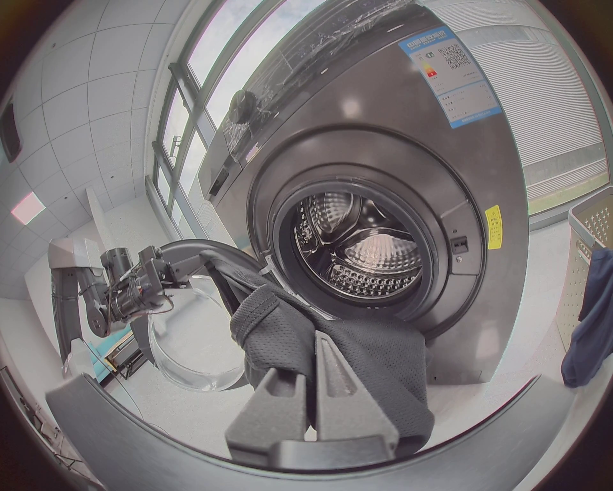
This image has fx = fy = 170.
the depth at the spot at 282,160?
Answer: 24.9 centimeters
Can you tell me which is farther away, the spot at 281,209 or the spot at 422,299?
Answer: The spot at 281,209
Of the spot at 452,295 and the spot at 398,113, which is a longer way from the camera?
Answer: The spot at 452,295
What's the camera's distance to the spot at 178,165?
Answer: 189.2 centimeters
Give the 3D distance separating the spot at 414,217 and the spot at 281,209.
Answer: 21.6 centimeters
Looking at this photo, what's the depth of the spot at 414,217?
Answer: 18.4 centimeters
